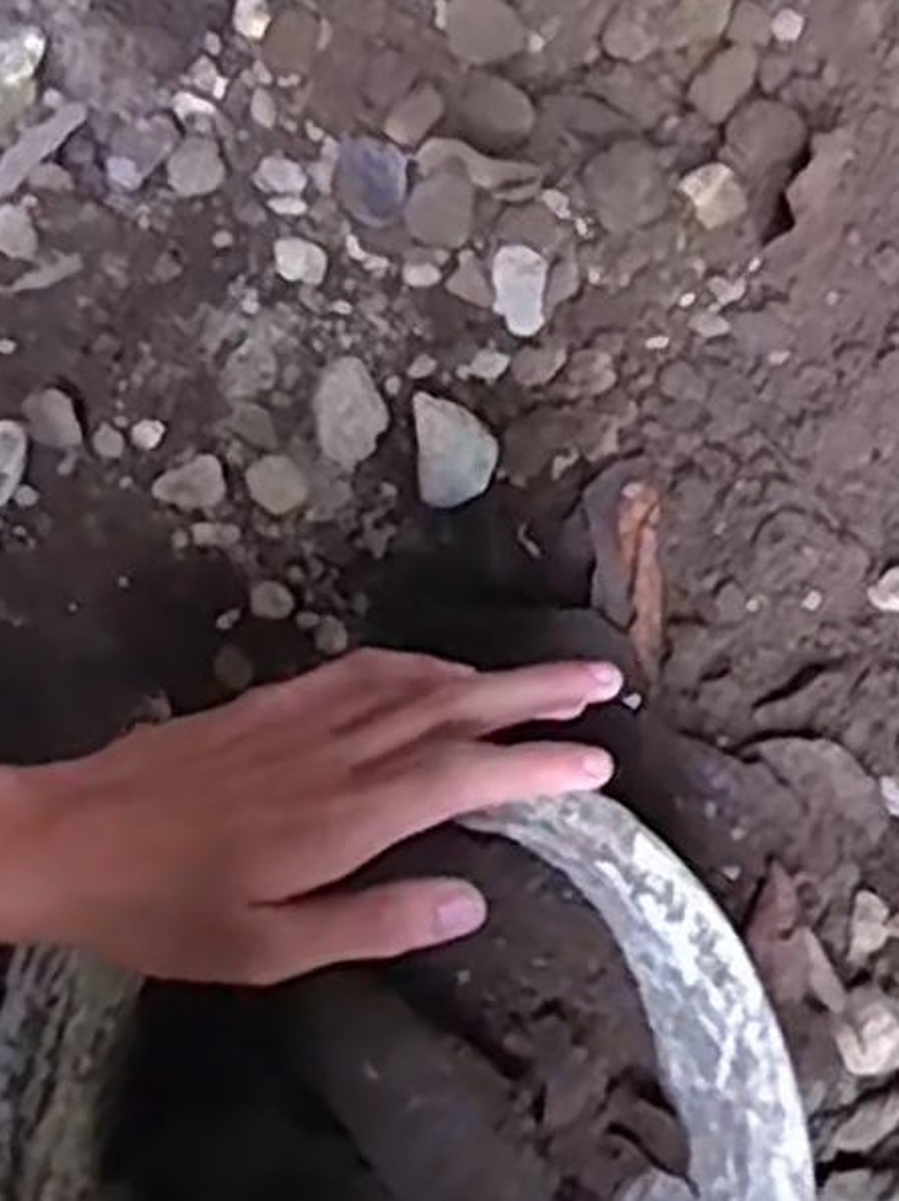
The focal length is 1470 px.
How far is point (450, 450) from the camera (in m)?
0.636
